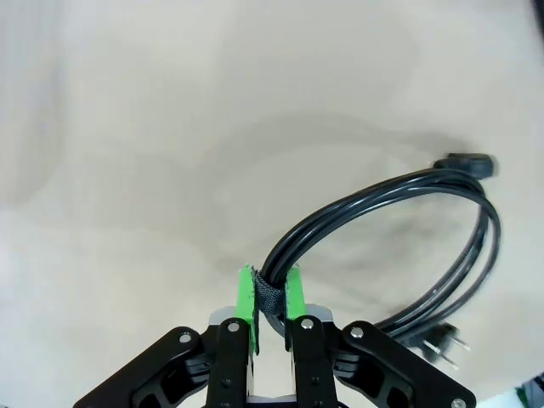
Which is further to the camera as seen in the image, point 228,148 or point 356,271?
point 356,271

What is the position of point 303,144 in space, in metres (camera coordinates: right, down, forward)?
(0.020, -0.041, 0.191)

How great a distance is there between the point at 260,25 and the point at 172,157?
0.331 feet

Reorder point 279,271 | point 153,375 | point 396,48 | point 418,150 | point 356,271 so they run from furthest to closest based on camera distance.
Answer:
point 356,271
point 418,150
point 396,48
point 279,271
point 153,375

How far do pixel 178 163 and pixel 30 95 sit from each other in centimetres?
13.3

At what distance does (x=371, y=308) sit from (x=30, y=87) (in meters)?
0.315

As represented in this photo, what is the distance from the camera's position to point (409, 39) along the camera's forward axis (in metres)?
0.174

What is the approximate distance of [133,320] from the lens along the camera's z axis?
0.219 metres

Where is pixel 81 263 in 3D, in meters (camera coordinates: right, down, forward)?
(-0.146, 0.042, 0.204)

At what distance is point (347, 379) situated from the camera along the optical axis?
0.106 metres

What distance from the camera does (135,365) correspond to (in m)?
0.088

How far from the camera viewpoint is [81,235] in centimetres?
19.8

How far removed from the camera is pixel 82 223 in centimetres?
19.5

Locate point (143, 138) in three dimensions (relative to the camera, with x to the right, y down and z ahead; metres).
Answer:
(-0.082, -0.046, 0.183)

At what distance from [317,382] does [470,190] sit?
0.475 ft

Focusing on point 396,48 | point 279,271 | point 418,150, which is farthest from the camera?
point 418,150

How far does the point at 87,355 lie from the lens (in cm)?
22.8

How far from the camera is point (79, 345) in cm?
22.4

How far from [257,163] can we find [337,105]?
2.50 inches

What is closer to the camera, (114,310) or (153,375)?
(153,375)

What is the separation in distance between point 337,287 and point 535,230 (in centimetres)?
21.8

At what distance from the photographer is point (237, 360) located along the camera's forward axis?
90 millimetres

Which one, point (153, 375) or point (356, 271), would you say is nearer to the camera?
point (153, 375)
